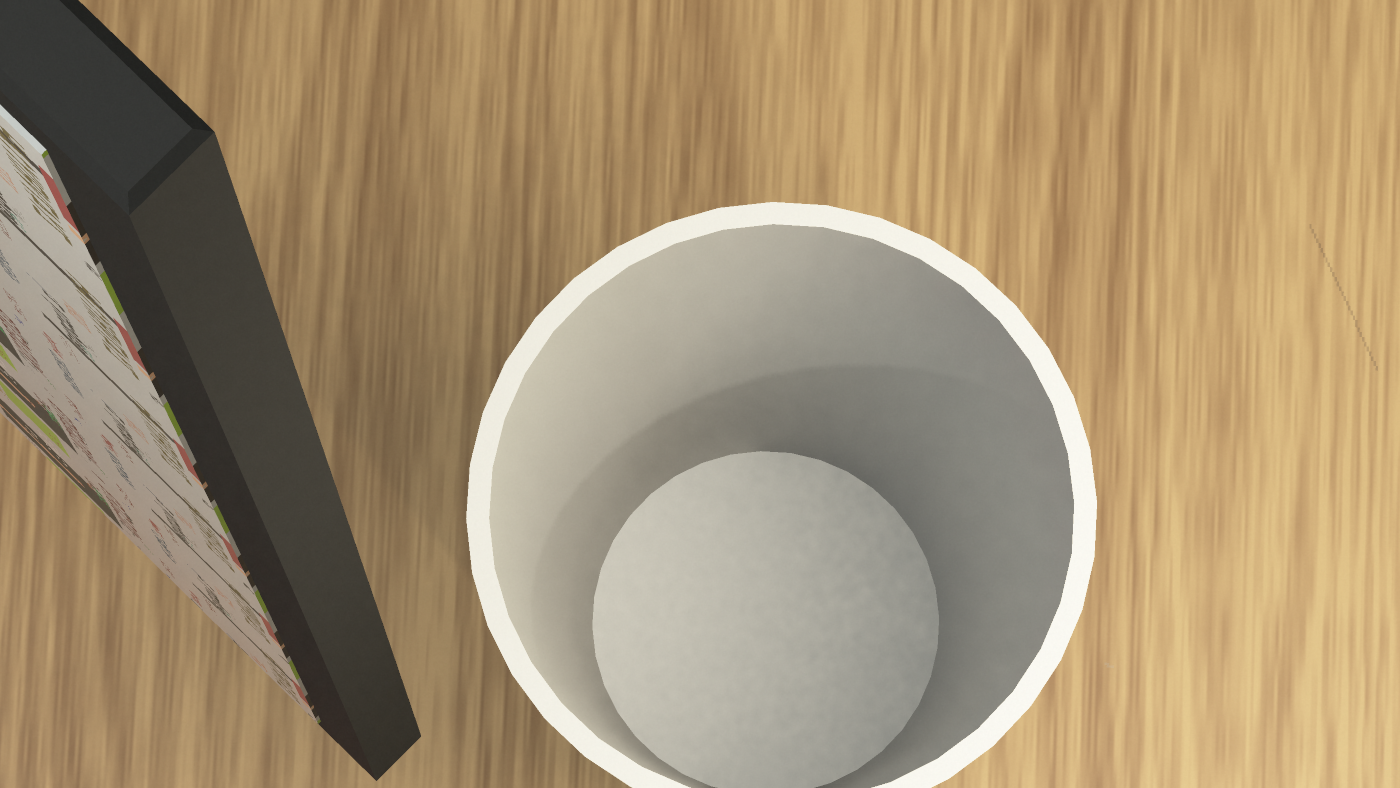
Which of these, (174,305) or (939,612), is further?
(939,612)

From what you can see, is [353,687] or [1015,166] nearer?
[353,687]

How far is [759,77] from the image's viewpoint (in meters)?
0.869

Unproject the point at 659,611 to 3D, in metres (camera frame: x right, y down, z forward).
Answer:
(-0.006, 0.033, 0.850)

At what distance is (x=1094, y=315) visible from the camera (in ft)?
2.829

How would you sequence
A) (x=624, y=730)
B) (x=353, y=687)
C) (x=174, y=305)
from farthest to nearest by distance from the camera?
(x=624, y=730) > (x=353, y=687) > (x=174, y=305)

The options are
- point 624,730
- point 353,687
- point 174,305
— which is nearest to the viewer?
point 174,305

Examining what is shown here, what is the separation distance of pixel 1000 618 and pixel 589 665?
2.84 inches

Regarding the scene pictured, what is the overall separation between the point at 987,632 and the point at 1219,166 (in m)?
0.102

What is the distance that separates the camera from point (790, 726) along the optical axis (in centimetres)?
84.7

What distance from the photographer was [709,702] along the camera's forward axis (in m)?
0.847

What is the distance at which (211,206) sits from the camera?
0.393 m

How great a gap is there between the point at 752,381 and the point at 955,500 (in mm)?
34

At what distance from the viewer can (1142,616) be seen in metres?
0.854

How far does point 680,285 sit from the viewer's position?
0.768 meters

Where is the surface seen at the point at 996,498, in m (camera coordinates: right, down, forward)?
(0.042, 0.015, 0.794)

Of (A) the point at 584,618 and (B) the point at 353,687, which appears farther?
(A) the point at 584,618

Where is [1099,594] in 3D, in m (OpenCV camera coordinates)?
(0.060, 0.030, 0.855)

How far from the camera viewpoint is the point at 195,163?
0.380 meters

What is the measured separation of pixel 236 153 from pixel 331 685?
0.829ft

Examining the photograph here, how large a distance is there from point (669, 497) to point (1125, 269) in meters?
0.078

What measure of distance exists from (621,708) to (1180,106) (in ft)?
0.415

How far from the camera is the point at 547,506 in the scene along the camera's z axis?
793 mm
